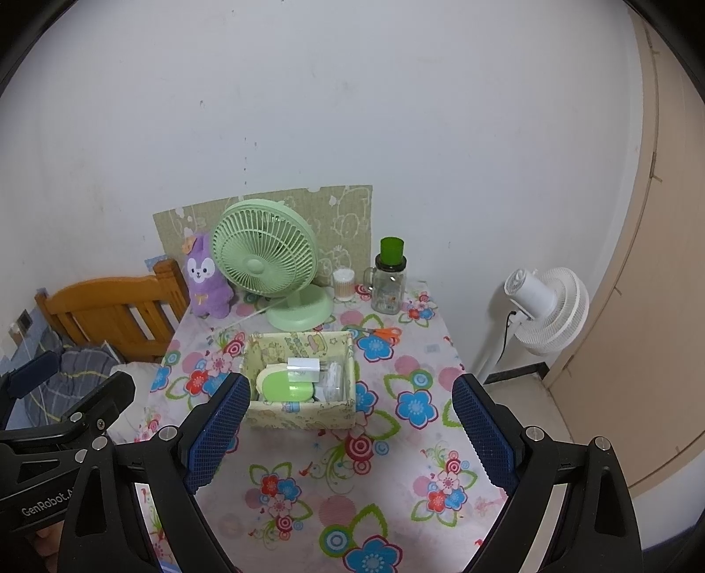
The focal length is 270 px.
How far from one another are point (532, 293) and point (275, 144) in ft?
2.499

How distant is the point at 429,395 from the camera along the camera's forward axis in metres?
0.487

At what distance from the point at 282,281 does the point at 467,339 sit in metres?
0.783

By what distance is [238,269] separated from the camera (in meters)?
0.476

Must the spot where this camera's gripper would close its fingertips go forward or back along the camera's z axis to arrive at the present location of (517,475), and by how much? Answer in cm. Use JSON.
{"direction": "back", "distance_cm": 7.2}

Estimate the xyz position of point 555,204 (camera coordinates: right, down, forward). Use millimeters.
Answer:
(655, -312, 644)

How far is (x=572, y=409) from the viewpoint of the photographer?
983 mm

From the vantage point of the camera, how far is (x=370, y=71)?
0.426 meters

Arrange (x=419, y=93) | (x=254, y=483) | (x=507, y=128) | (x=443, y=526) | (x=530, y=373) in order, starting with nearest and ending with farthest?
1. (x=443, y=526)
2. (x=254, y=483)
3. (x=419, y=93)
4. (x=507, y=128)
5. (x=530, y=373)

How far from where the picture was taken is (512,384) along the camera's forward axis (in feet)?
4.143

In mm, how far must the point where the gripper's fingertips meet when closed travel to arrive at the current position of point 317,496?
348

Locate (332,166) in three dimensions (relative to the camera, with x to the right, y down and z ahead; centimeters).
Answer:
(-4.1, -31.1, 56.8)

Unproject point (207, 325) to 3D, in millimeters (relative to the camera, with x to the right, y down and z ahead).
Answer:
(-380, 61, 650)

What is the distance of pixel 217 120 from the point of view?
1.503ft

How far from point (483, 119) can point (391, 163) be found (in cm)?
27.3

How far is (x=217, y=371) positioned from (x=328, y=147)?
1.830 feet

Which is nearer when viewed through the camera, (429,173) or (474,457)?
(474,457)

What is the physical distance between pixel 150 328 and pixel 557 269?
4.548 ft

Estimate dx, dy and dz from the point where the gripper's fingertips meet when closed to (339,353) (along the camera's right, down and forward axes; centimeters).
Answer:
(-2.3, 6.3, 38.7)

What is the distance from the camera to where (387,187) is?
2.007 ft

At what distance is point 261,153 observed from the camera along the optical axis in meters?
0.528

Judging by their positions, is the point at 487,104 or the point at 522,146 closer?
the point at 487,104

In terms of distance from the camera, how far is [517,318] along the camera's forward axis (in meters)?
0.711

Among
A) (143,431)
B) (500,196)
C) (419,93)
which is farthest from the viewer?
(500,196)

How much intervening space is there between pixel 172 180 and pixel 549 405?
186.5 cm

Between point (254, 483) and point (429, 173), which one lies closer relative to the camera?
point (254, 483)

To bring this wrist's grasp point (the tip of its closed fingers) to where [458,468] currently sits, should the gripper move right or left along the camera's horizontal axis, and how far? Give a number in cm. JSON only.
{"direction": "right", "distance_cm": 18.0}
